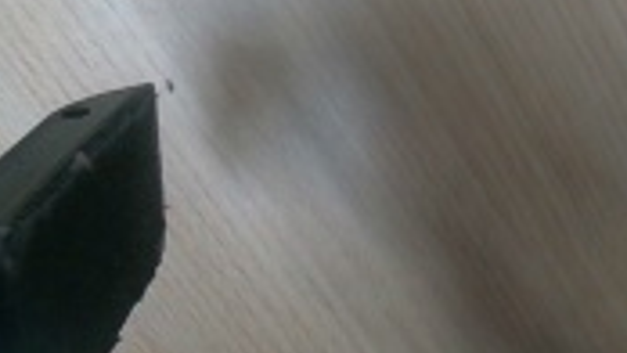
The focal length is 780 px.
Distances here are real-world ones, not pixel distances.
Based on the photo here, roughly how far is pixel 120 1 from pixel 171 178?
0.028 metres

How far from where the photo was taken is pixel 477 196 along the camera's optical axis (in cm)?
11.2

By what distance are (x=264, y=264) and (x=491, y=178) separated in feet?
0.125

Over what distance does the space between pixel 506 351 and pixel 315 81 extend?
5.1cm

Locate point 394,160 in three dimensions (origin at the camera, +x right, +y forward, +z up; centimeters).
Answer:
(1.2, 11.3, 0.2)

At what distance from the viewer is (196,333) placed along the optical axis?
133mm

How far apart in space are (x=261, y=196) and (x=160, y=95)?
2.1cm

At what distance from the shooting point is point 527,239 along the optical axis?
4.45 inches

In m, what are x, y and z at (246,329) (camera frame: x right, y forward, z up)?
(-0.010, 0.130, -0.024)

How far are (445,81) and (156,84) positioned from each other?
0.042 metres

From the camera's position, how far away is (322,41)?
0.352ft

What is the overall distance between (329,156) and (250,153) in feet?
0.039

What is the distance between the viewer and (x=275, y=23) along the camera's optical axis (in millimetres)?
108

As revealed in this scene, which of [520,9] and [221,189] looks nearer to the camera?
[520,9]

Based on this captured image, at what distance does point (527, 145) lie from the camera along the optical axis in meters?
0.107

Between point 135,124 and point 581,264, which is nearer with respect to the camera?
point 135,124

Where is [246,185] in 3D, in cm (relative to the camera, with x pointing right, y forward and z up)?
(-1.0, 11.9, -0.1)

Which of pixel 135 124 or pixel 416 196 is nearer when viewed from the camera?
pixel 135 124

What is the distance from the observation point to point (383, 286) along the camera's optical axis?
12.2cm

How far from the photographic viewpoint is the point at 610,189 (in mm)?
107

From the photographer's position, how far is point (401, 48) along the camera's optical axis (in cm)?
10.5
